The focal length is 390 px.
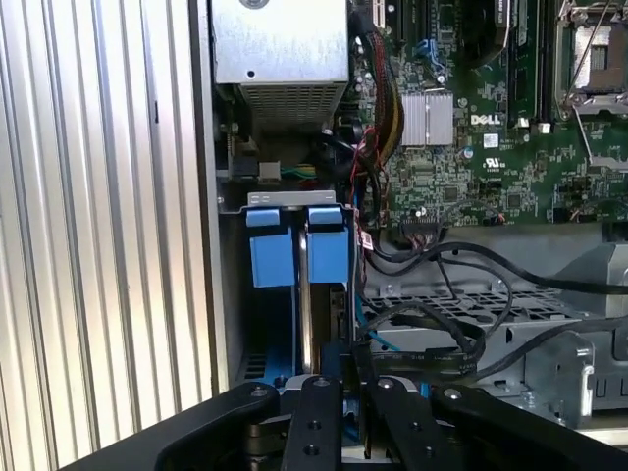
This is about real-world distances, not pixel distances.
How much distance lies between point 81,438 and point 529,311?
0.40m

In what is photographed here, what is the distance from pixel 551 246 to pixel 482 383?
16.9 cm

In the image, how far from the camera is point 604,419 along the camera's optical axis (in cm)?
27.8

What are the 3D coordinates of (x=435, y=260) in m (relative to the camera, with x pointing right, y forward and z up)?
(0.107, 0.340, -0.017)

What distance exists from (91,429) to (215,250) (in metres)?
0.29

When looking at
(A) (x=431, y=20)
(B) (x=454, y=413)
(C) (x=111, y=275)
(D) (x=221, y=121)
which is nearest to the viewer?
(B) (x=454, y=413)

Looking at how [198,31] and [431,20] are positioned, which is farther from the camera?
[431,20]

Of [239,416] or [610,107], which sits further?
[610,107]

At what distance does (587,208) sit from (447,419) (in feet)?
1.12

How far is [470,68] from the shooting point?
0.31 m

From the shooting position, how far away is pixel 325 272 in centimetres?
20.1

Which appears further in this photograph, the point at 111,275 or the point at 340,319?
the point at 111,275

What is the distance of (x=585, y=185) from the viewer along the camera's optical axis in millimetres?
339

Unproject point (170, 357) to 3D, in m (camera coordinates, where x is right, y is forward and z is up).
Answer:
(-0.131, 0.354, -0.107)

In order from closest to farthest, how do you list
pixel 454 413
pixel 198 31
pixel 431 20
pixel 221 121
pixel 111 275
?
pixel 454 413 → pixel 198 31 → pixel 221 121 → pixel 431 20 → pixel 111 275

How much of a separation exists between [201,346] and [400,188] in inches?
9.01

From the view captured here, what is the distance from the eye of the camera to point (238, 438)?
0.10 meters

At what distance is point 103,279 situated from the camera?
0.34m

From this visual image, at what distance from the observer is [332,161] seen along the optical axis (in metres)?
0.28

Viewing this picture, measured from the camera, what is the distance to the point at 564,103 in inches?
13.22

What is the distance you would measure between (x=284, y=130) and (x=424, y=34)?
14.8 cm

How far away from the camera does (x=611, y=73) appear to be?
337 millimetres

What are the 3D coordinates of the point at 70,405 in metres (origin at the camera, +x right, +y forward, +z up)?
(-0.222, 0.350, -0.151)
